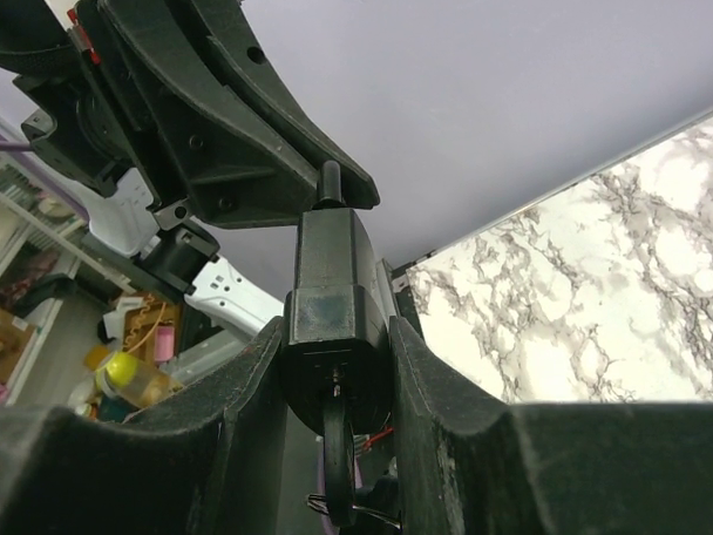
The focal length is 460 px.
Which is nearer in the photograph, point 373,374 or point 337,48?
point 373,374

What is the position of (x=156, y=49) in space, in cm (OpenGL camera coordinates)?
(-7.4, 8.1, -17.0)

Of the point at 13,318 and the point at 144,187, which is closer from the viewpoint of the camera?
the point at 144,187

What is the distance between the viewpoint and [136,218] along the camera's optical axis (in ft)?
1.435

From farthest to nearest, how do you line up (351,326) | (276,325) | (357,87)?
(357,87)
(276,325)
(351,326)

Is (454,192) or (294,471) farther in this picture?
(454,192)

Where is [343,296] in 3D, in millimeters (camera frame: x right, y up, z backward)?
(-3, -7, -114)

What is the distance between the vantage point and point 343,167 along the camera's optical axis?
178 mm

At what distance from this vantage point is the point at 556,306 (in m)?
0.614

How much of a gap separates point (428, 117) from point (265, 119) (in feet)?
1.765

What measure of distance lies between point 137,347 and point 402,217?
5.700 feet

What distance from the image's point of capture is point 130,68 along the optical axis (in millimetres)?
175

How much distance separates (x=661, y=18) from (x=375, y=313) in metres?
0.745

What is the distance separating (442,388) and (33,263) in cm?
296.0

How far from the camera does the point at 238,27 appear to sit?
7.51 inches

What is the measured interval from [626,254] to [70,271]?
8.483 ft

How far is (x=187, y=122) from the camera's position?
19.4 cm

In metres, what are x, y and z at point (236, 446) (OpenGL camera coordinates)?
(-0.021, -0.031, -0.080)

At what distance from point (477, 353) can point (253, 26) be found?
0.517m

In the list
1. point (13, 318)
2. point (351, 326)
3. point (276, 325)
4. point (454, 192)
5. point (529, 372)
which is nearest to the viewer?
point (351, 326)

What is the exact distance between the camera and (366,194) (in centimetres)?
17.9

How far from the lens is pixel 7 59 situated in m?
0.226

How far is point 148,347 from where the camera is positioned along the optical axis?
82.48 inches
